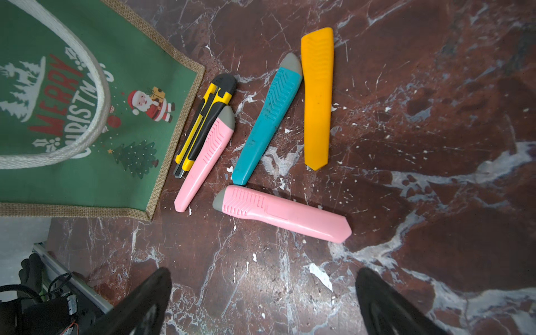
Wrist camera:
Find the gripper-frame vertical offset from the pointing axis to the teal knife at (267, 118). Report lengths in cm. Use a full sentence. For the arm to point straight at the teal knife at (267, 118), its up/down shift in the end effector's frame is 3.8 centimetres up.
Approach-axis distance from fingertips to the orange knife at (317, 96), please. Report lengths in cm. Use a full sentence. Projected onto the approach axis, the distance from the fingertips to the orange knife at (317, 96) comes to 14.4 centimetres.
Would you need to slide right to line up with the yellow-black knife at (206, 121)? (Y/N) N.
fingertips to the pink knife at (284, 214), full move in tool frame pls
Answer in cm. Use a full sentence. The TCP reaches the pink knife at (284, 214) after a tool-frame translation of 2.2 centimetres to the right, 4.0 centimetres down and 9.3 centimetres forward.
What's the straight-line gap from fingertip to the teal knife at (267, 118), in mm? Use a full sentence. From the end effector fingertips to the teal knife at (267, 118) it is 163 millimetres.
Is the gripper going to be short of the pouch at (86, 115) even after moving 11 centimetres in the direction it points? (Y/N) Y.
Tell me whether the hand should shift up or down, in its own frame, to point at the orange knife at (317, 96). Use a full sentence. In the gripper frame, the vertical direction toward the orange knife at (317, 96) is up.
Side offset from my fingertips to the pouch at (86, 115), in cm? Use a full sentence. In the left-right direction, the pouch at (86, 115) is displaced from the claw by 21.5 centimetres to the left.
